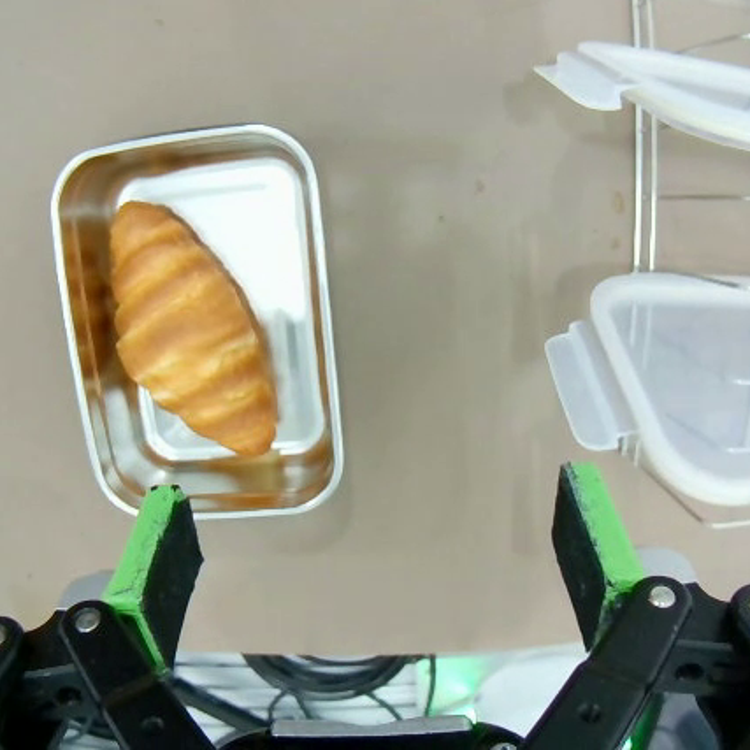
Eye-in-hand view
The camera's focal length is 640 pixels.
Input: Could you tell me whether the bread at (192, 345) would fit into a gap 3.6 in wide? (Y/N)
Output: Y
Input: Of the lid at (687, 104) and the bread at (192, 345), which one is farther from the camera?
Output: The bread is the more distant one.
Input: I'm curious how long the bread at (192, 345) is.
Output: 5.6 in or so.
